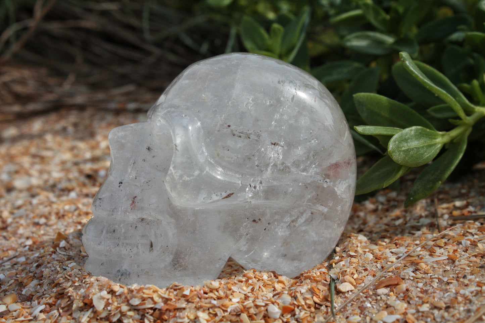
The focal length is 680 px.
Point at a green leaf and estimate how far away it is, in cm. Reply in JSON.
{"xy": [387, 112], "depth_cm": 29.5}
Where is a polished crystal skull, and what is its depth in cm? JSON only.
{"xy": [224, 177], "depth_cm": 26.3}
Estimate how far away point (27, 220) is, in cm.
34.3
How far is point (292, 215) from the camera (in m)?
0.270
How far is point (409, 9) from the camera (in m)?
0.326
